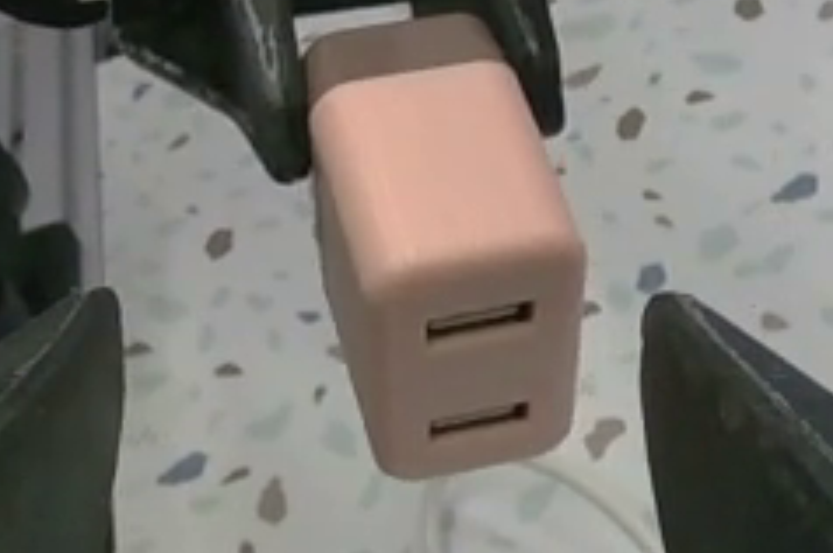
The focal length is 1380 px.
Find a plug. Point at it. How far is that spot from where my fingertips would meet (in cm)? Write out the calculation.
Where the fingertips would meet: at (378, 326), depth ≈ 14.9 cm
Plug: at (453, 260), depth ≈ 14.6 cm
Ahead = object depth - fingertip depth = 14.6 - 14.9 = -0.3 cm
Right of the fingertips ≈ 0.8 cm
Down from the fingertips ≈ -0.7 cm
Distance = sqrt(ahead^2 + right^2 + down^2) = sqrt((-0.3)^2 + 0.8^2 + (-0.7)^2) = 1.1 cm
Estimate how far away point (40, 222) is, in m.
0.680
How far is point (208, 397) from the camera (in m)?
0.572
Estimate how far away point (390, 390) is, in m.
0.156
